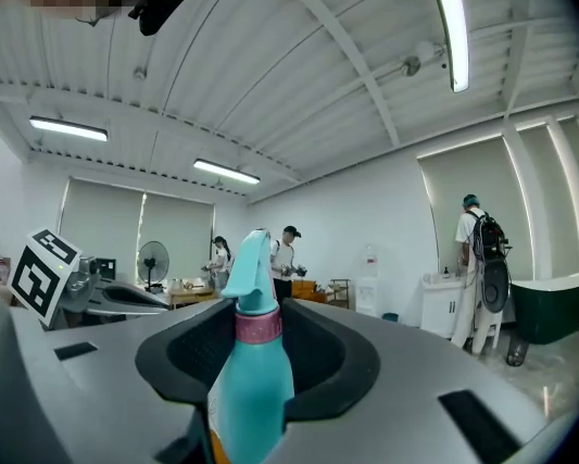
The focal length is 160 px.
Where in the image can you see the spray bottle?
(248, 373)

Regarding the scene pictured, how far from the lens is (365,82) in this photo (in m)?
1.08

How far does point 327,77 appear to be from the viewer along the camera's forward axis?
115.5cm

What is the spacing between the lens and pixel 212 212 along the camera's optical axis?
11.934 feet

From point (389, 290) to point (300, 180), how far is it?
7.696 feet

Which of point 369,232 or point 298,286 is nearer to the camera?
point 369,232

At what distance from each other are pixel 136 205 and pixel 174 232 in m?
0.97

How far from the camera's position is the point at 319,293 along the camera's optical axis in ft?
8.59

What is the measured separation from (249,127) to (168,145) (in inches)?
49.34

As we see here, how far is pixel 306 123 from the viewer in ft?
5.85

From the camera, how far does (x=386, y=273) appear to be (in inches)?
87.79

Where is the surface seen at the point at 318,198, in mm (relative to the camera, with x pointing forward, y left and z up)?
(3009, -554, 619)

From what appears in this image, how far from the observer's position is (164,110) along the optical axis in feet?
3.93

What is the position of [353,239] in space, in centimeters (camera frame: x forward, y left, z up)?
(257.2, -101.8, -12.9)

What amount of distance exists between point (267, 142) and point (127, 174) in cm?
279.9

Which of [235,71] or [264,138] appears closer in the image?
[235,71]

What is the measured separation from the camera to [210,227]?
359.1cm

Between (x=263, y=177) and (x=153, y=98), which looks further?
(x=263, y=177)
